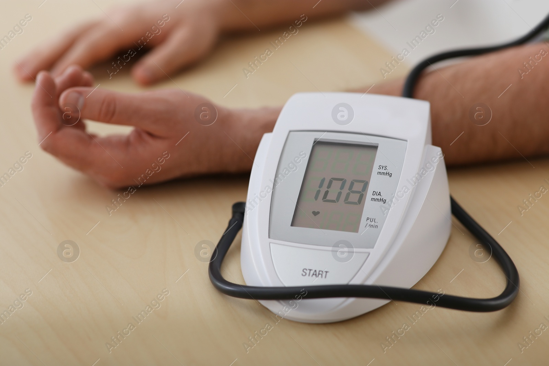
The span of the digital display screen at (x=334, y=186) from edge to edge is 4.1cm.
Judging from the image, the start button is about 4.8cm long.
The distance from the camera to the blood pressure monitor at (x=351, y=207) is 40.6cm.
